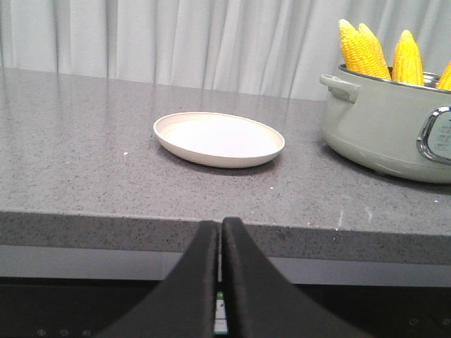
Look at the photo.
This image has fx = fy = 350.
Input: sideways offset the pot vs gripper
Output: Right 0.232 m.
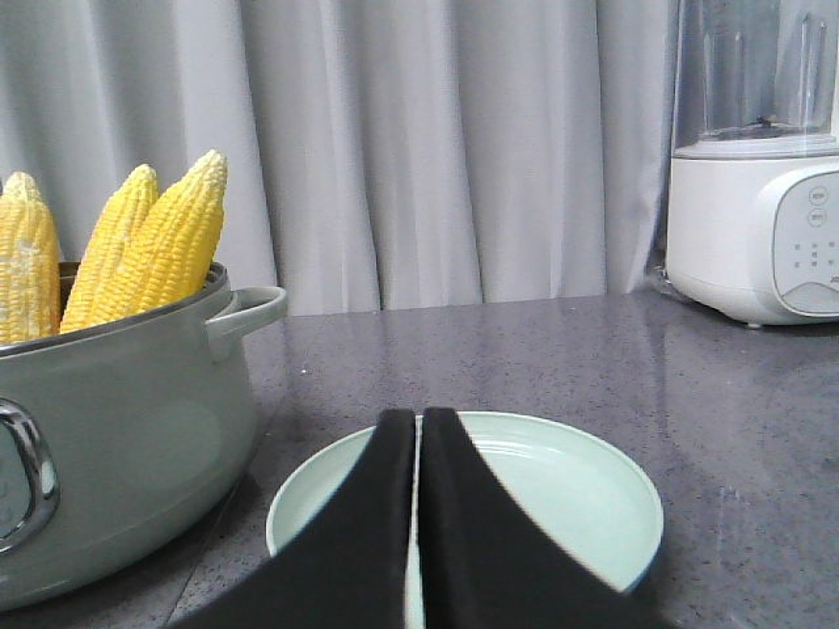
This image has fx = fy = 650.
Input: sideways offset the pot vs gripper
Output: Left 0.138 m.
